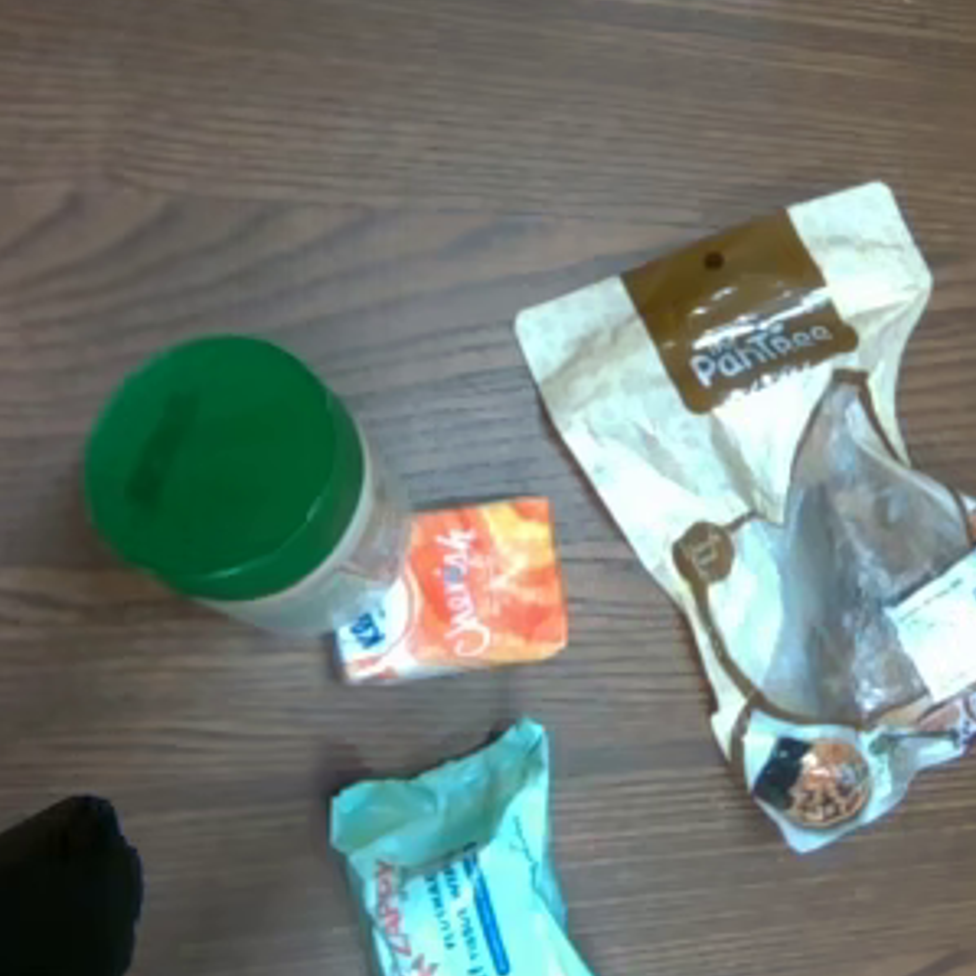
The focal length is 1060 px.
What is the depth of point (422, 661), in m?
0.34
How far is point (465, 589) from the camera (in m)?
0.34
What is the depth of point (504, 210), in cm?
38.9
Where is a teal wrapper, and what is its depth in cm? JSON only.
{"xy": [474, 909], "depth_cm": 32.8}
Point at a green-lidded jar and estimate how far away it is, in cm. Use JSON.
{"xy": [223, 474], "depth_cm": 26.6}
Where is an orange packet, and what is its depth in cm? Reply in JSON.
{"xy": [458, 585], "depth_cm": 34.2}
